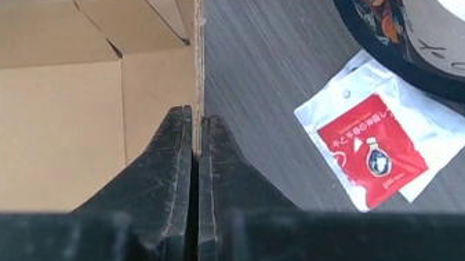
foreground pick, the box at pixel (15,107) vs the red card: The box
distance between the red card at pixel (367,141) and the box at pixel (15,107): 12 in
